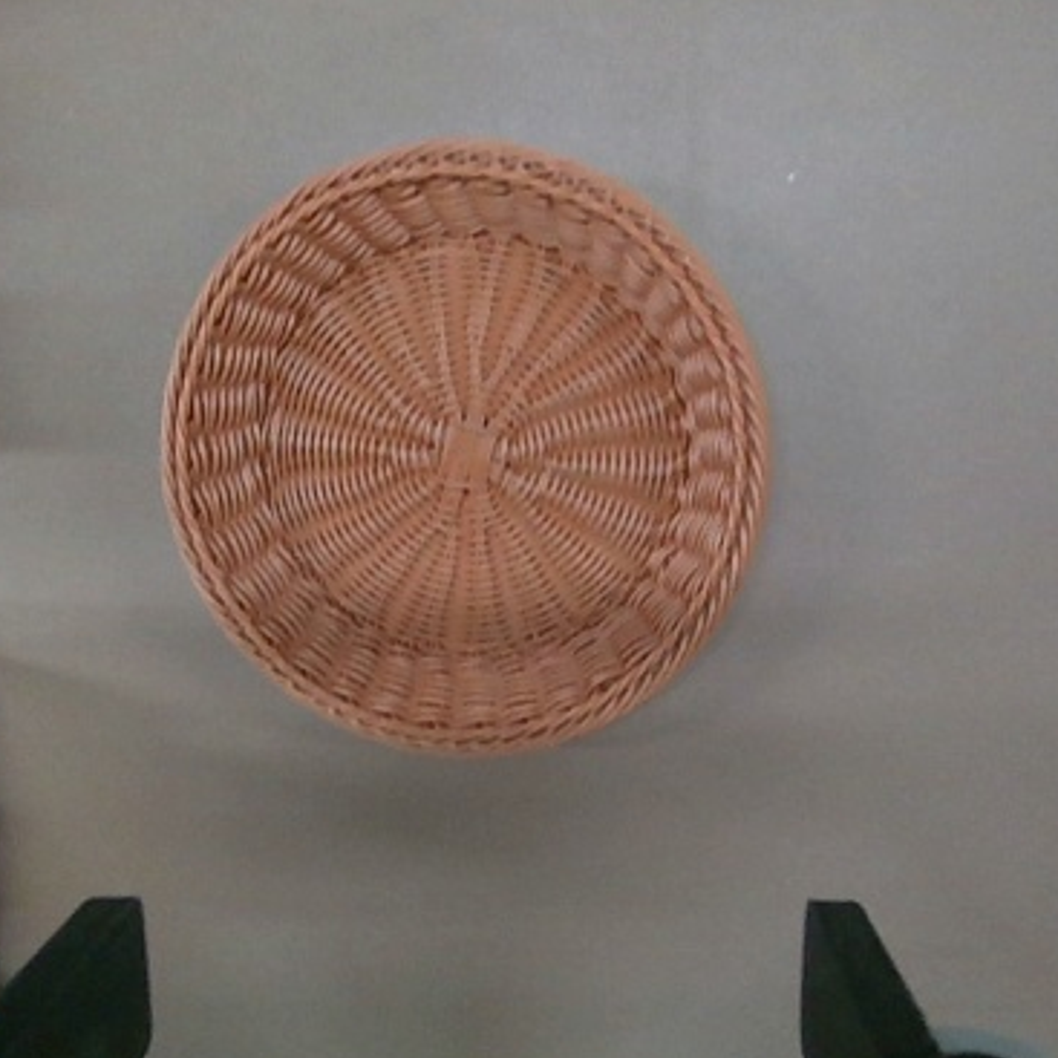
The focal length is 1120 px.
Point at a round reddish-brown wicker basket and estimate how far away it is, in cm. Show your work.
Position in the image: (465, 407)
Edges: (465, 142), (465, 750)
Span in the image = 750 − 142 = 608 px
Actual span ≈ 29.1 cm
Depth = focal length × actual span / span in the image = 1120 × 29.1 / 608 = 53.6 cm
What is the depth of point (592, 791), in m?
0.620
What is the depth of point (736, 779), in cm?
61.5
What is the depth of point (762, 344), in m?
0.571
